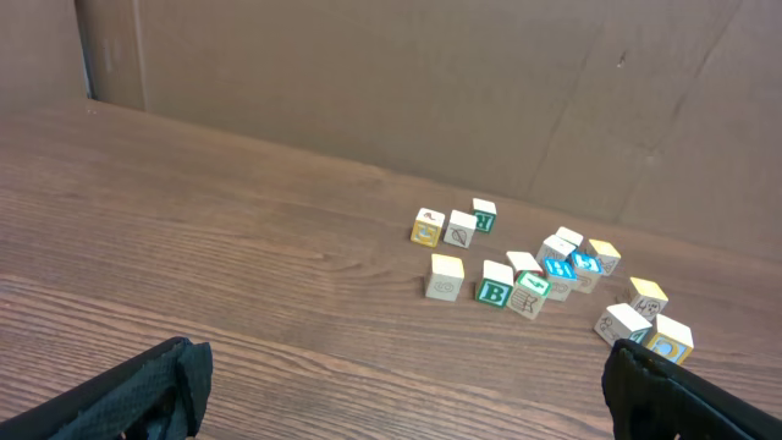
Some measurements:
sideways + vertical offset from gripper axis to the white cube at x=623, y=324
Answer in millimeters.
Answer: 211 millimeters to the right; 171 millimeters down
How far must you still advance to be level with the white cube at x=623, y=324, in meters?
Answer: About 0.212 meters
